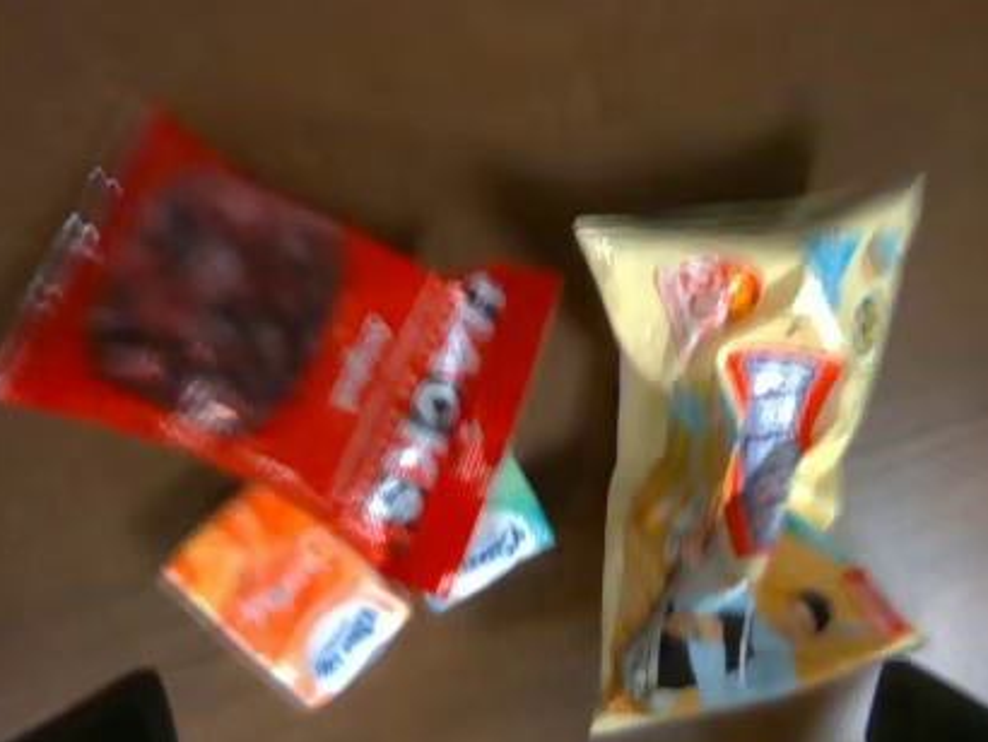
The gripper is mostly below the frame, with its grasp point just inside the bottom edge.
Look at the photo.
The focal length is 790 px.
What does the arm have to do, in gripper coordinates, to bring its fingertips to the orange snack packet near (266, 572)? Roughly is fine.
Left: 4 in, down: 4 in, forward: 6 in
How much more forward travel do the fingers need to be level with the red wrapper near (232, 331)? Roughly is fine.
7 in
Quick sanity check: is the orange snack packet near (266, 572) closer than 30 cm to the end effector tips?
Yes
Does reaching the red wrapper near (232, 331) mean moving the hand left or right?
Left
